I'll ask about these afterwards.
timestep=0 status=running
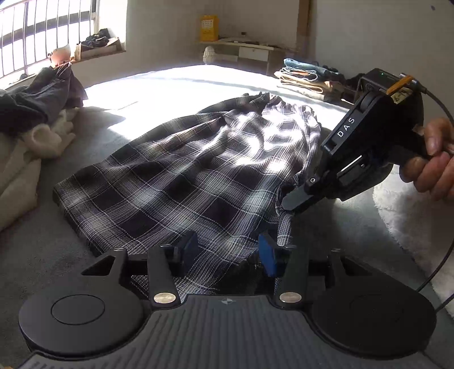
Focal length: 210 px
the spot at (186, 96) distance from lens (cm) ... 56
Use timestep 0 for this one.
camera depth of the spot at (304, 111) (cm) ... 44
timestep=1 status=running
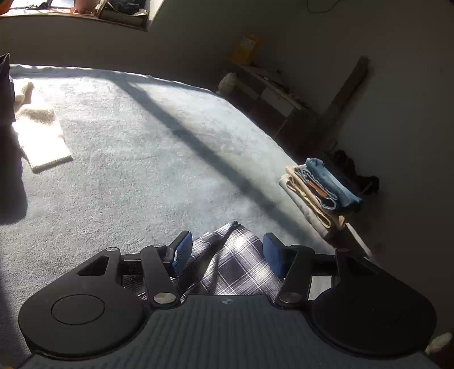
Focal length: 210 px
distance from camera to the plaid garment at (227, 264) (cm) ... 27
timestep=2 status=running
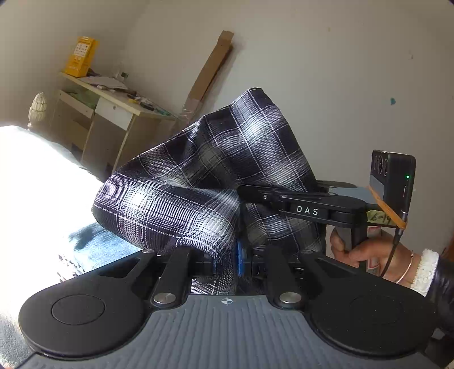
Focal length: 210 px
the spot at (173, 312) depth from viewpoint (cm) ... 5
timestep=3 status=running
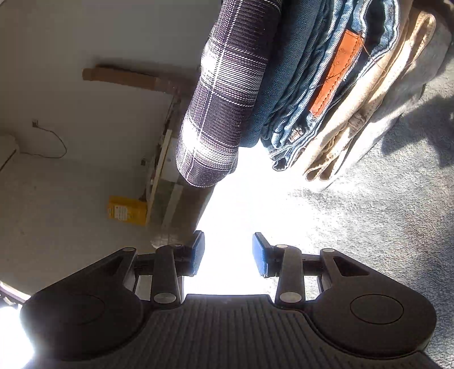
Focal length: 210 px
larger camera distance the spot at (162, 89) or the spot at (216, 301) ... spot at (162, 89)
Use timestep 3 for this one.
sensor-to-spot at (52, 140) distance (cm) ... 129
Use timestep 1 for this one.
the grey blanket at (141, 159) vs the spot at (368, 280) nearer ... spot at (368, 280)
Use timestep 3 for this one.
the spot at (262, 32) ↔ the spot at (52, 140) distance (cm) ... 192
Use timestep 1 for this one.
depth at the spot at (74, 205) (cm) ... 23
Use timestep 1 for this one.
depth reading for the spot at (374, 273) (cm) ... 6
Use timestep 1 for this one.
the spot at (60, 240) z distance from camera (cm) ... 19
